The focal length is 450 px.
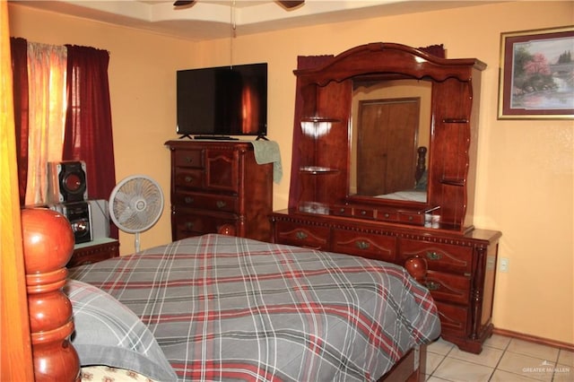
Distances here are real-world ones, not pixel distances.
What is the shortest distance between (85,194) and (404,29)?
2.82 m

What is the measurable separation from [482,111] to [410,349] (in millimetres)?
1951

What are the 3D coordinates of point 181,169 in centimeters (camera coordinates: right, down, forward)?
(-102, -21, 438)

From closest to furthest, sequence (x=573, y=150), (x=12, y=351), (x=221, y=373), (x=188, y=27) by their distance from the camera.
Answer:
(x=12, y=351)
(x=221, y=373)
(x=573, y=150)
(x=188, y=27)

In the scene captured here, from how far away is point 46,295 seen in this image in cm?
67

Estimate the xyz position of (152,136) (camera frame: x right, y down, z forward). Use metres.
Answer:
(-1.37, -0.55, 4.59)

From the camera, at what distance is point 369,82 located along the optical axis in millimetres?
3570

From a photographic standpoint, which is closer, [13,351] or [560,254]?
[13,351]

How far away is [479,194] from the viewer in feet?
11.1

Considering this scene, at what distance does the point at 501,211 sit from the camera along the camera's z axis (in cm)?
331

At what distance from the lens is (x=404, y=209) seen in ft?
11.3

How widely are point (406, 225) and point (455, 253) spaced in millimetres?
389

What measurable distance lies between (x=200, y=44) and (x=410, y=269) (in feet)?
11.8

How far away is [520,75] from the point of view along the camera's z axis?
3.14m

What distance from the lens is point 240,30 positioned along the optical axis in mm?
4309

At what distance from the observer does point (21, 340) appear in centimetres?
60

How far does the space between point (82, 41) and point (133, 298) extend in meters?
2.92

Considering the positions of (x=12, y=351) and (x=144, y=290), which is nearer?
(x=12, y=351)

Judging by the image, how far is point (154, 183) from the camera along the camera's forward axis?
10.6 feet

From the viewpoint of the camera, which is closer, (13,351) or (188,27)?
(13,351)

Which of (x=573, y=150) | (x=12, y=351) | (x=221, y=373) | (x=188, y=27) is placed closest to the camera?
(x=12, y=351)

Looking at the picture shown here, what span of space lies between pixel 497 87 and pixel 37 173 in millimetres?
3601

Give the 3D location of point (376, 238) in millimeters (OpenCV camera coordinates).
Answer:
(660, 348, 3338)
